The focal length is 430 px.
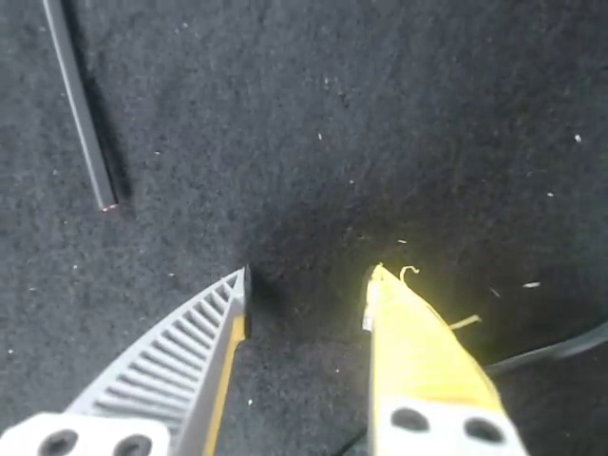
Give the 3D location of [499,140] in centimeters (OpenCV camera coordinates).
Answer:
(5.5, -2.2, 11.6)

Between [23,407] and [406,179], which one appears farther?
[23,407]

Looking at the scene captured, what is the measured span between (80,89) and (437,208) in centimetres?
10.4

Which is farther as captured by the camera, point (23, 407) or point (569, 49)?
point (23, 407)

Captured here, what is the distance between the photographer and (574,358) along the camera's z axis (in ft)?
0.412

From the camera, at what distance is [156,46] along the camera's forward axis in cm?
11.6

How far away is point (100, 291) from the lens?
0.430 feet

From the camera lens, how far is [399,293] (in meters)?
0.110

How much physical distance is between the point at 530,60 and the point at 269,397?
120mm

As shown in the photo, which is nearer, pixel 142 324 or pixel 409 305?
pixel 409 305

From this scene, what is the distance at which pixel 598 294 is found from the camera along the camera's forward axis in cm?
12.2

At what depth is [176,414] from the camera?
76mm

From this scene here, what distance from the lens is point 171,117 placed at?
0.393 feet

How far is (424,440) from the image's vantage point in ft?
0.226

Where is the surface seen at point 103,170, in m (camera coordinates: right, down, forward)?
(-0.054, -0.014, 0.122)

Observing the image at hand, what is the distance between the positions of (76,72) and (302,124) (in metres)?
0.063

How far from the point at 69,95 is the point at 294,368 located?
0.102 meters

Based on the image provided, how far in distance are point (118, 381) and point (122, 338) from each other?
5.4cm

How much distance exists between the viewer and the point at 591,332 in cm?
12.4

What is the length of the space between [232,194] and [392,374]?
65 millimetres

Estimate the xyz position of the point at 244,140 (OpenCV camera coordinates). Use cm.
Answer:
(-1.3, -2.3, 12.0)
